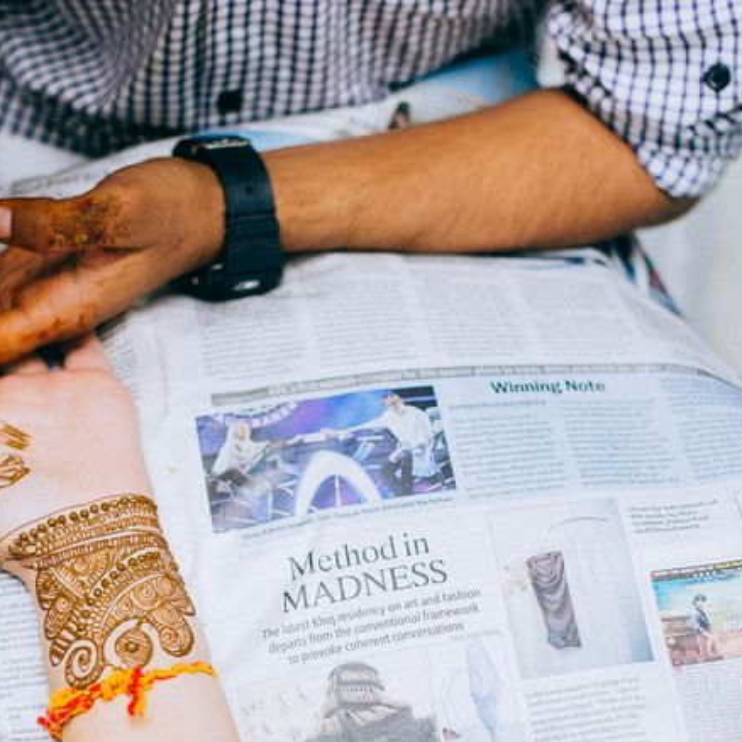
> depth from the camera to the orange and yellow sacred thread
Roughly 631 millimetres from the viewpoint.
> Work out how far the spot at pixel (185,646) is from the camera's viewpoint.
Looks like 646 millimetres.
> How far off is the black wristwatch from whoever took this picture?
That's 757 millimetres.
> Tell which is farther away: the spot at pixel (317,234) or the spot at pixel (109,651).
It's the spot at pixel (317,234).
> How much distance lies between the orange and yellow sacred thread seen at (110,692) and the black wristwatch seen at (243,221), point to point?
Just about 247 millimetres.
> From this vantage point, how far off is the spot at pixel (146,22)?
I'd estimate 813 millimetres.
